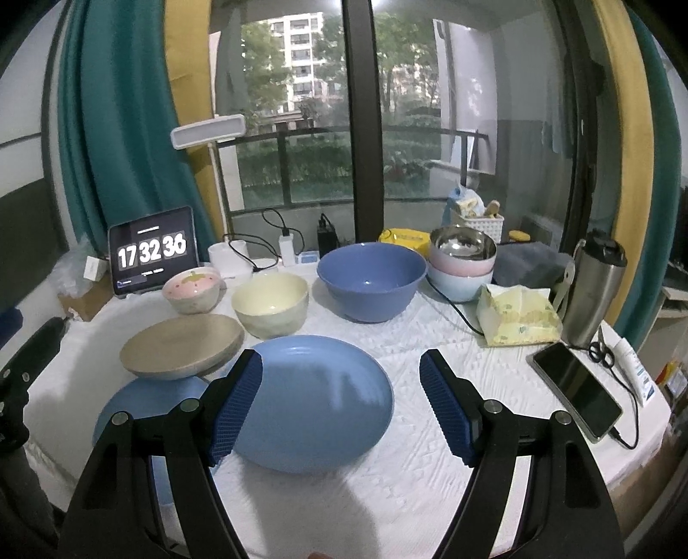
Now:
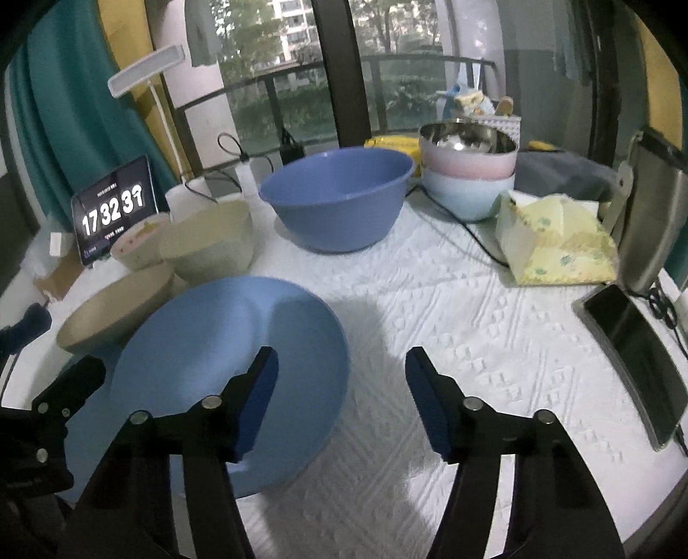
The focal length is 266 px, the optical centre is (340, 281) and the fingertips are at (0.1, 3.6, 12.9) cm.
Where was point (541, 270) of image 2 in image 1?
[504, 337]
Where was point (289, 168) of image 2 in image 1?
[333, 254]
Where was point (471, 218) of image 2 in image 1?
[459, 300]
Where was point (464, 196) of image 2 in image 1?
[455, 287]
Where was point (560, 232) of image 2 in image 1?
[519, 312]
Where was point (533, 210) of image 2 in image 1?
[502, 298]
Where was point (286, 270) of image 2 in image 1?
[332, 332]
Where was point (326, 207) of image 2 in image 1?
[369, 295]
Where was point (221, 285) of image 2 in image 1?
[293, 340]
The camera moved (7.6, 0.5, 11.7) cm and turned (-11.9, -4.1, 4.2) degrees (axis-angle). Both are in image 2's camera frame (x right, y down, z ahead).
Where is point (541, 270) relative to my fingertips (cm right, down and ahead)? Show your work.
In image 1: (504, 337)
Lens distortion: large, but it has little effect on this depth
With the camera's turn undone = (504, 337) rotated by (11.9, 4.1, -4.2) degrees = (530, 269)
Disparity in x = 530 - 541 = -11 px
Pixels from centre = 530 - 340 = 190 px
Depth = (focal length * move right - pixels from centre * move ahead) / disparity = (266 * 7.6 - 190 * 11.7) / (-11) = (2021.6 - 2223) / (-11) = -201.4 / (-11) = 18.3 cm
Right of the camera: about 17.5 cm
Down from the camera: about -1.0 cm
From the fingertips = (right, down, depth) - fingertips = (17.5, -1.0, 18.3) - (0.1, 3.6, 12.9) = (17.4, -4.6, 5.4) cm
Is that point where the fingertips would close? no
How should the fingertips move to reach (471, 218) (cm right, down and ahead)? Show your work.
In image 1: (459, 300)
Lens distortion: too large to triangulate
Depth by eye: about 26.7 cm
Right of the camera: about 14.7 cm
Down from the camera: about -7.1 cm
From the fingertips = (right, down, depth) - fingertips = (14.7, -7.1, 26.7) - (0.1, 3.6, 12.9) = (14.6, -10.7, 13.8) cm
Is that point where the fingertips would close? no
